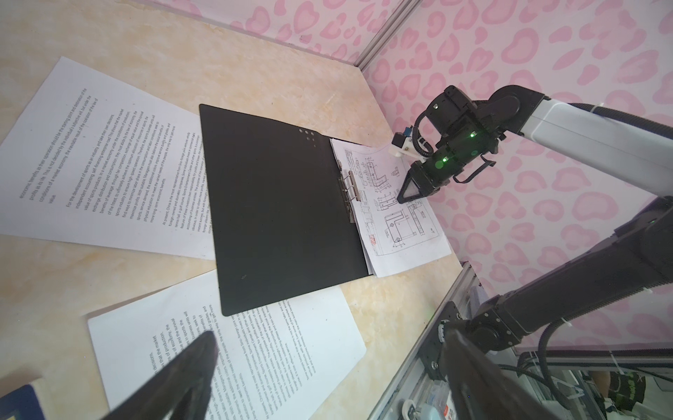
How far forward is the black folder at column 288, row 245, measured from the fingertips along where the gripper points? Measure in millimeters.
About 250 millimeters, forward only.
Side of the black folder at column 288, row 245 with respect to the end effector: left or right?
For the black folder at column 288, row 245, it's left.
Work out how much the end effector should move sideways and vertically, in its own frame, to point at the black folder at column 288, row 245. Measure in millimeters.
Go 59 millimeters left and 128 millimeters down.
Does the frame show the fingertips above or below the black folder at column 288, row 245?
In the frame, the fingertips are below the black folder at column 288, row 245.
